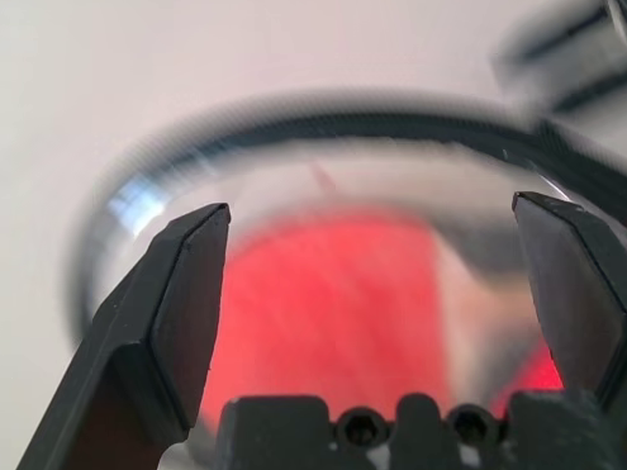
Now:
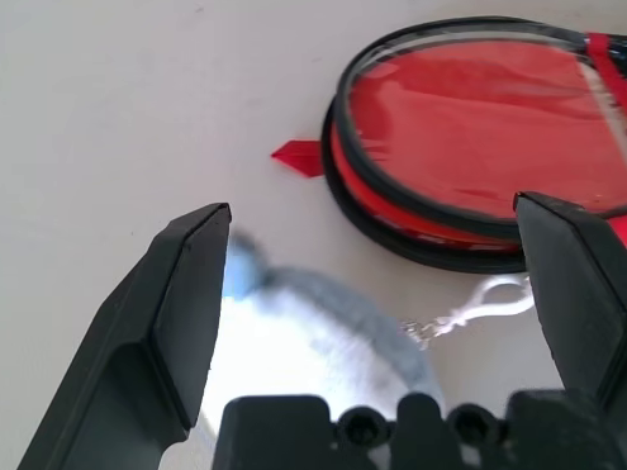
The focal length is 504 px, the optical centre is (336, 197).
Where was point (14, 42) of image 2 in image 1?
[120, 160]
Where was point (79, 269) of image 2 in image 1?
hidden
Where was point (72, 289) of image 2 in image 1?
hidden
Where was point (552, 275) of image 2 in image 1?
on the gripper
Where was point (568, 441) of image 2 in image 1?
on the gripper
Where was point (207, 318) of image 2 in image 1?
on the gripper
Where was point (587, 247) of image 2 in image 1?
on the gripper
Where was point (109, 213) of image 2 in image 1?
hidden
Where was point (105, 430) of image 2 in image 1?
on the gripper
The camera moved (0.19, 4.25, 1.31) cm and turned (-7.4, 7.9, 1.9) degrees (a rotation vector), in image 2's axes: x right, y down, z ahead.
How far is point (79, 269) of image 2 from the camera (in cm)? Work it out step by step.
In image 1: hidden, so can't triangulate
Depth by eye ≈ 26.5 cm
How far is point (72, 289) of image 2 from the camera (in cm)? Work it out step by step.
In image 1: hidden, so can't triangulate
Depth by eye ≈ 25.8 cm
